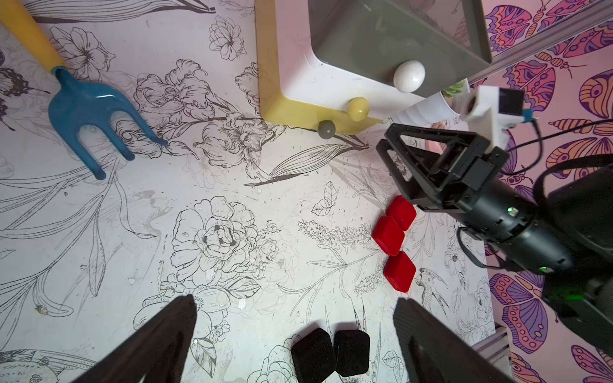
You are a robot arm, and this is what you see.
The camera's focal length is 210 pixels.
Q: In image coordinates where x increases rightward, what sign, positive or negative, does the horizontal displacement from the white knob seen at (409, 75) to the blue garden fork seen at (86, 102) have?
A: Negative
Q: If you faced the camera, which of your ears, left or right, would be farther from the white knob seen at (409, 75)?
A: Right
